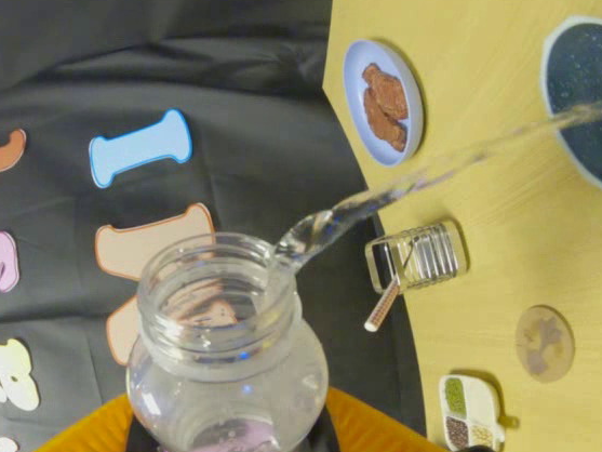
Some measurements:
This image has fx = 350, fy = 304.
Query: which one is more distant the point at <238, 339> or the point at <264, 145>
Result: point at <264, 145>
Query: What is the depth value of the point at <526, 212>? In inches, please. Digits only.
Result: 11
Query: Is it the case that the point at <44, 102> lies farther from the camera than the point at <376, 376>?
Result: Yes
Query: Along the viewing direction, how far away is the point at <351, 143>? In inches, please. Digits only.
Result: 30
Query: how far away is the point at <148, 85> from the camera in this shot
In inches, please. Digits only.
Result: 39
